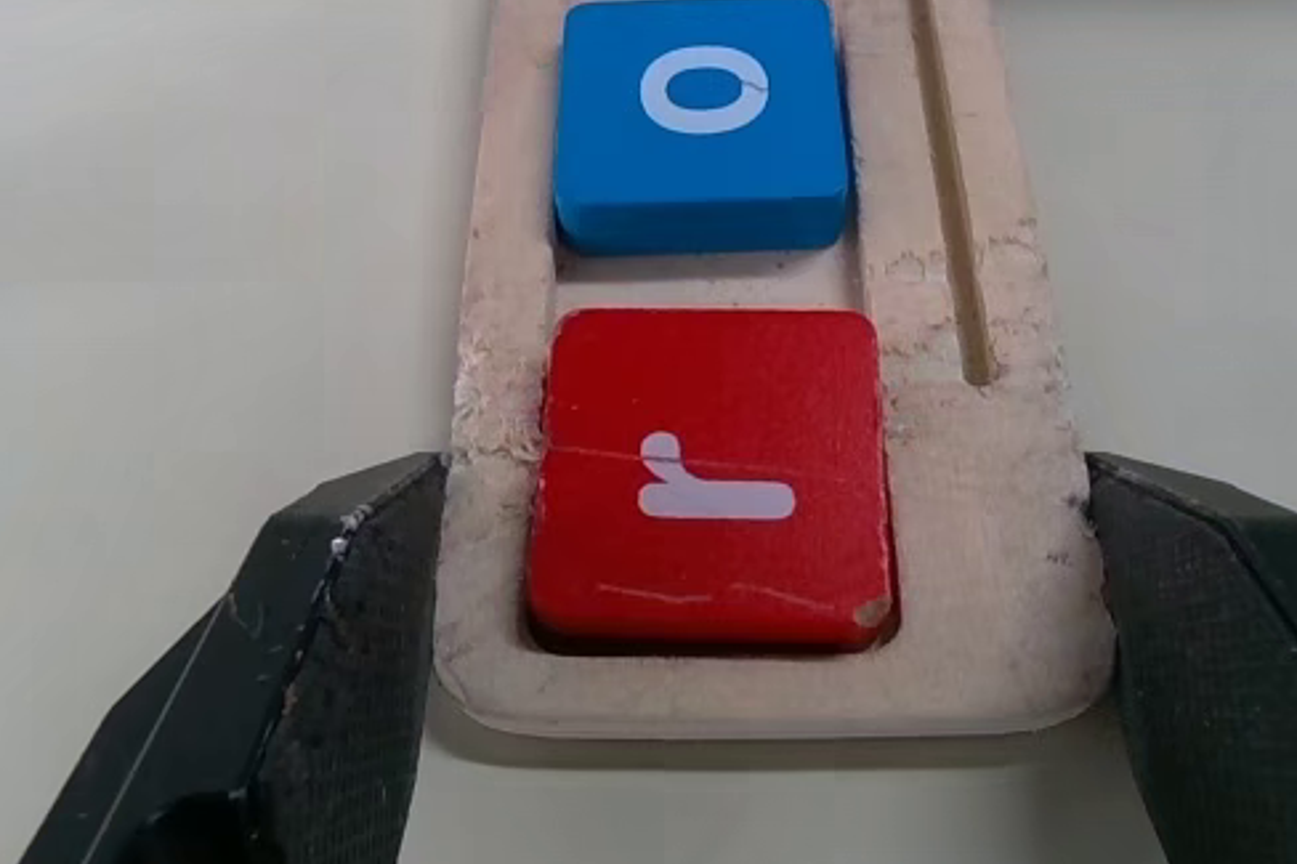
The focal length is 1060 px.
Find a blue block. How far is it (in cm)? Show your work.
Position in the image: (702, 142)
Edges: (559, 129), (841, 119)
Span in pixels = sqrt((841 - 559)^2 + (129 - 119)^2) = 282 px
Real span: about 3.1 cm
Distance from the camera = focal length * real span / span in pixels = 1060 * 3.1 / 282 = 11.7 cm
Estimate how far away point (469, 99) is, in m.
0.14
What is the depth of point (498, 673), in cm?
9.1
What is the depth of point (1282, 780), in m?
0.07
